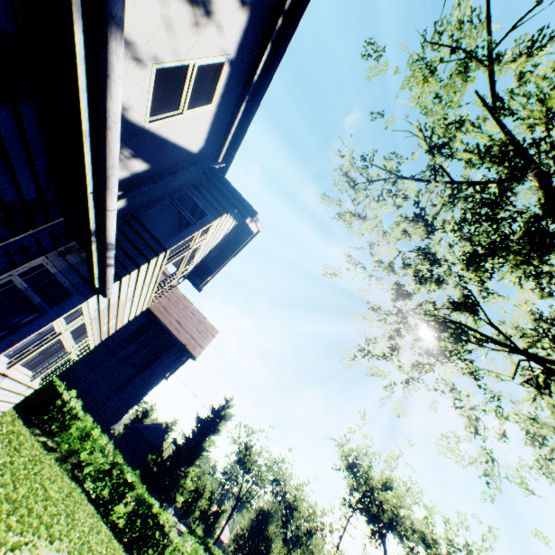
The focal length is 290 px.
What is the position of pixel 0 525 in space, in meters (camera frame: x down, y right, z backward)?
(3.53, -3.95, -4.12)

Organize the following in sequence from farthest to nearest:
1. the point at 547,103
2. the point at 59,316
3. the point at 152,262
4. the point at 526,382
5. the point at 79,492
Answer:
the point at 526,382 > the point at 79,492 > the point at 547,103 > the point at 152,262 > the point at 59,316

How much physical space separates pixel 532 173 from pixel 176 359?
1839cm

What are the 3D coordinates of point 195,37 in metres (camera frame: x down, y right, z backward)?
(-3.33, -1.15, -3.93)

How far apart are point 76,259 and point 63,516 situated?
20.9 ft

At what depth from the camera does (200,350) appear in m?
19.5

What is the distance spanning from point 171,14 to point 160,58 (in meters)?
0.52

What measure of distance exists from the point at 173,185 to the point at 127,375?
13.6 m

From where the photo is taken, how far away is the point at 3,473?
17.2ft

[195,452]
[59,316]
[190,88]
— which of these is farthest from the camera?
[195,452]

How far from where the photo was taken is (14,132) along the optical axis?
125 inches

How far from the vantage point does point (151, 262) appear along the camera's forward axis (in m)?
6.39

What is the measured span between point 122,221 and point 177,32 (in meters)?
3.90

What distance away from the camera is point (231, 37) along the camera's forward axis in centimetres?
442

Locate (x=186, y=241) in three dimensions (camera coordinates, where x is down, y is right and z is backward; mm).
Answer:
(-1313, -3355, -10489)

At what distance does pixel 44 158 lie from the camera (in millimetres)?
3710

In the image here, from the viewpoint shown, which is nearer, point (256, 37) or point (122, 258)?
point (256, 37)

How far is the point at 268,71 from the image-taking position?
524 centimetres

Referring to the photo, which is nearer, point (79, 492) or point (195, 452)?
point (79, 492)

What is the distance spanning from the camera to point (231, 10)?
4.02 meters

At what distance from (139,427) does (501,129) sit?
151 feet

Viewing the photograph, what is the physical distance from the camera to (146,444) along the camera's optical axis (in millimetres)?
38267

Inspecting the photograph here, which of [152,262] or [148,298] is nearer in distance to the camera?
[152,262]
